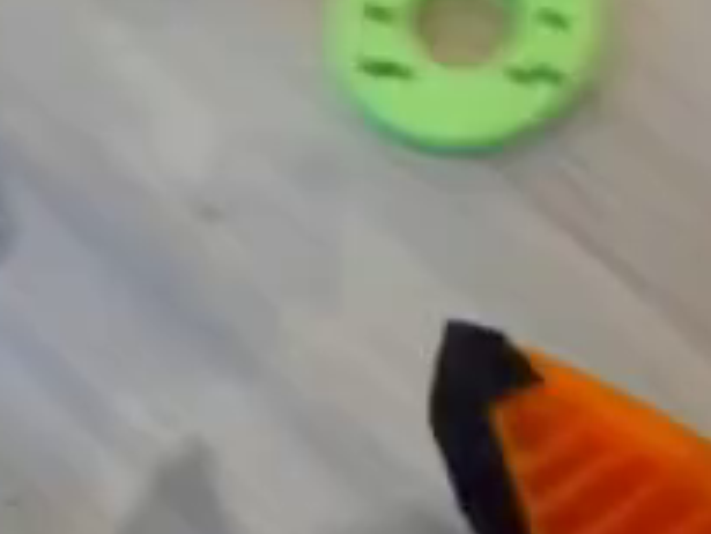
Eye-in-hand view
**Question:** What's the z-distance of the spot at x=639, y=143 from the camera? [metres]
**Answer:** 0.455 m.

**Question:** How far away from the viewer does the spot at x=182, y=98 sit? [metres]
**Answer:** 0.457 m.

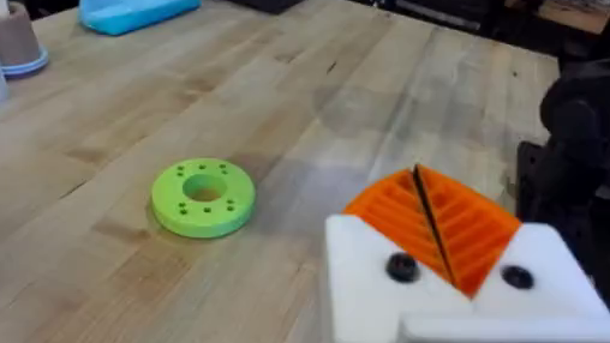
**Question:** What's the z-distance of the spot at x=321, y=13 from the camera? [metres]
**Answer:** 0.845 m.

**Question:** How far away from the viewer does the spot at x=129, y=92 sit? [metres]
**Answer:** 0.524 m.

